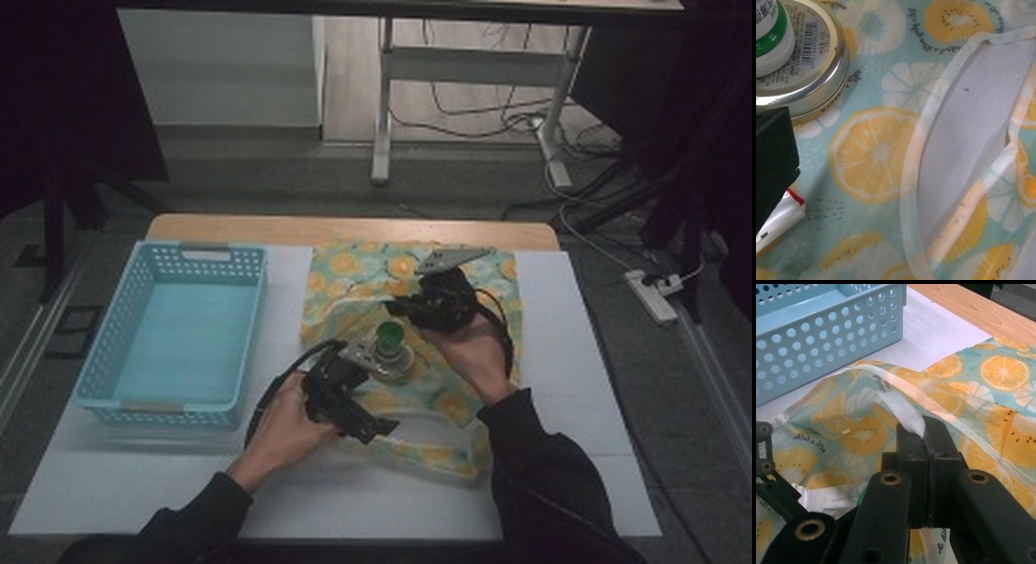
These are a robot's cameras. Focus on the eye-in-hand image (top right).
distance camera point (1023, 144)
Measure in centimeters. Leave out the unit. 14.4
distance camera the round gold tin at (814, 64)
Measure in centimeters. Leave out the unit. 12.2
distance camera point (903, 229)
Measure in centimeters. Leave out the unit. 11.9
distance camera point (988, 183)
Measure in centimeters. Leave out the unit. 13.4
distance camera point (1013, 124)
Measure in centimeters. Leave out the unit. 14.8
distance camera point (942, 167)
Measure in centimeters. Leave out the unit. 13.4
